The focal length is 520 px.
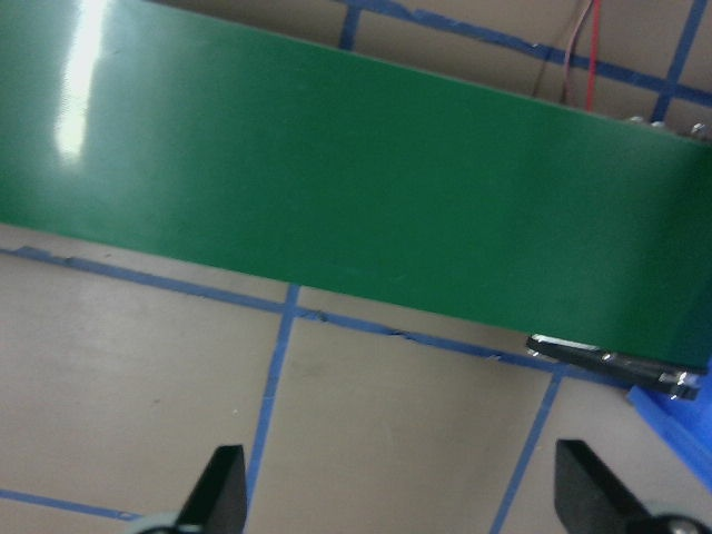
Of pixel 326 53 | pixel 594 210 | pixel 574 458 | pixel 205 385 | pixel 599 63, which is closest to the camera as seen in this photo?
pixel 574 458

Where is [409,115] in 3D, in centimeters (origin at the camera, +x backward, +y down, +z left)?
(-31.3, -9.2, -3.1)

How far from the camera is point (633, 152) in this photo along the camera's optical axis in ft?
1.06

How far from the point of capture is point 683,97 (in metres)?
0.38

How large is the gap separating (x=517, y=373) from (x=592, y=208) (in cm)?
17.3

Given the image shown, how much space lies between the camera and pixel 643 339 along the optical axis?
358 millimetres

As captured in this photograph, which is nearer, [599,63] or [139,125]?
[139,125]

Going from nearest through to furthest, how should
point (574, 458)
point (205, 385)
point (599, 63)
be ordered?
point (574, 458)
point (599, 63)
point (205, 385)

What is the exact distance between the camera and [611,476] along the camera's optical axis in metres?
0.12

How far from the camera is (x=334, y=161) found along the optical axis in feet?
1.05

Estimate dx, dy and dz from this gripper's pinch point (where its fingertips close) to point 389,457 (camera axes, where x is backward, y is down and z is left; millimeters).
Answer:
(-308, 115, -17)

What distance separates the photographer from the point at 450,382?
0.45 m

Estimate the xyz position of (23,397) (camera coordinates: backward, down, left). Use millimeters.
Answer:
(-441, 112, 286)

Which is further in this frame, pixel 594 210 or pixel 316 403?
pixel 316 403

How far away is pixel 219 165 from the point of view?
0.32 meters

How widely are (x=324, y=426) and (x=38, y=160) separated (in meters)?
0.30

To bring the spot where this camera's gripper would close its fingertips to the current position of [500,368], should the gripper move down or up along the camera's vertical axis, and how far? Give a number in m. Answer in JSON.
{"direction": "down", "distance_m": 0.030}

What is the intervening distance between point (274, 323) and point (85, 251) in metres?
0.16

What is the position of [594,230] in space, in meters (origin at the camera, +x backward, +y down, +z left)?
(-0.336, -0.024, -0.154)

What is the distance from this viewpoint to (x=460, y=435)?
0.46m

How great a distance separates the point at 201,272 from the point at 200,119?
142 millimetres

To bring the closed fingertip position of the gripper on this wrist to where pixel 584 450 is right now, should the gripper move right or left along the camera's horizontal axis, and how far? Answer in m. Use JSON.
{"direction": "right", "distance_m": 0.048}

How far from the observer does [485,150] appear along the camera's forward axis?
0.32 metres

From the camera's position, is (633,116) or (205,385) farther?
(205,385)

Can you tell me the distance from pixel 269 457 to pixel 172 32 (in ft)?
1.15

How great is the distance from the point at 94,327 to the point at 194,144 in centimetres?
20.4

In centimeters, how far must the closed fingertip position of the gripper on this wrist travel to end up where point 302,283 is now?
19.2
